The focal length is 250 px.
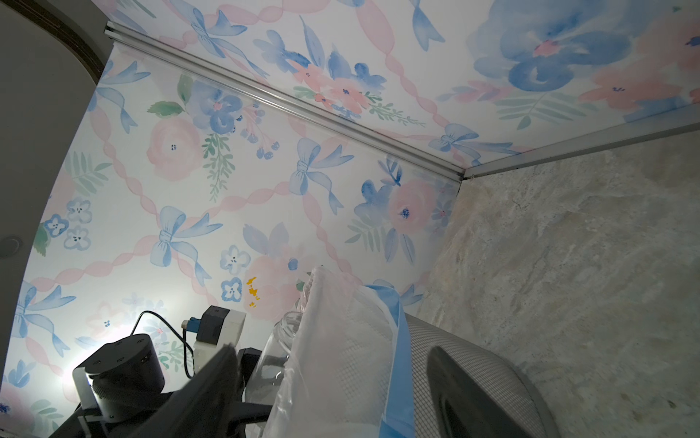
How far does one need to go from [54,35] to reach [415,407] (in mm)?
2335

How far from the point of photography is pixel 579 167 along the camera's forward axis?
325 mm

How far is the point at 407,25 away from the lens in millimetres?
301

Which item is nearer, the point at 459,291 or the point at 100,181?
the point at 459,291

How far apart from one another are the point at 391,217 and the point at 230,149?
456mm

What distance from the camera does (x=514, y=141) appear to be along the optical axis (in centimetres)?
43.7

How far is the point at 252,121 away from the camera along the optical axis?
64.4 cm

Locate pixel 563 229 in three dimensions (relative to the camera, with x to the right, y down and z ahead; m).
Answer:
(0.298, 0.012, 0.318)

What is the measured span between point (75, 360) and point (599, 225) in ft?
3.444

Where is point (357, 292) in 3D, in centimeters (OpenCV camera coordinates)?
(2.6, 8.0, 29.0)

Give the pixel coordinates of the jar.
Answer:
(280, 341)

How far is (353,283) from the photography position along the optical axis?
12.10 inches

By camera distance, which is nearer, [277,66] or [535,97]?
[535,97]

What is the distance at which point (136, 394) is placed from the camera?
0.815 ft

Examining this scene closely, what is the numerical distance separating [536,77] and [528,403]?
34.8 cm

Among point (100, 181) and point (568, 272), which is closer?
point (568, 272)

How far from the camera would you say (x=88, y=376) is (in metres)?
0.235

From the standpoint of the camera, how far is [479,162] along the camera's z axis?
1.853 feet
